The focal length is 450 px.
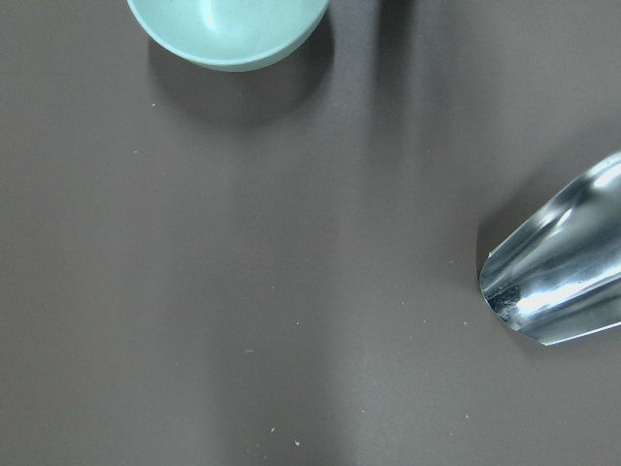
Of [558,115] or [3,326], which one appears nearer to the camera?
[558,115]

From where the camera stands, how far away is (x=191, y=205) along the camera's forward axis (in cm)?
32.5

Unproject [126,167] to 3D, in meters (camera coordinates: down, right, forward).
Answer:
(-0.047, -0.136, 0.329)

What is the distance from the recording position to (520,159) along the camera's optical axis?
12.16 inches

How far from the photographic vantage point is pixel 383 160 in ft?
1.036

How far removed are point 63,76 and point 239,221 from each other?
173mm

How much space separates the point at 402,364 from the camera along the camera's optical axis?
0.311 meters

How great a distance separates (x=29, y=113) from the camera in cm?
33.5

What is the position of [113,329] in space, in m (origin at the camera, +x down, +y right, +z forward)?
(0.071, -0.145, 0.326)

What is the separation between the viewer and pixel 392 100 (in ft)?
1.038

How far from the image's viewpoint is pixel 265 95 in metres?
0.323

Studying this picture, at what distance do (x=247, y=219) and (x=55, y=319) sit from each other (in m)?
0.161

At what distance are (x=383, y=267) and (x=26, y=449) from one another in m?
0.295

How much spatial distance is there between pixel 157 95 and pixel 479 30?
23.4 cm

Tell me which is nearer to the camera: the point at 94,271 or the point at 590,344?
the point at 590,344

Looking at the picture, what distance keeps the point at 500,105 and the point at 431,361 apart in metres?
0.184

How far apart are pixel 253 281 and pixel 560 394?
224 millimetres

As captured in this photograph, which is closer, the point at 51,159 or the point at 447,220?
the point at 447,220

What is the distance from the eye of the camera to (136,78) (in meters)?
0.330

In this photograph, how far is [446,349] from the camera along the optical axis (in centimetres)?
31.0

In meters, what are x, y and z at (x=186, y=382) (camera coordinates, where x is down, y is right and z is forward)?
(0.109, -0.090, 0.322)
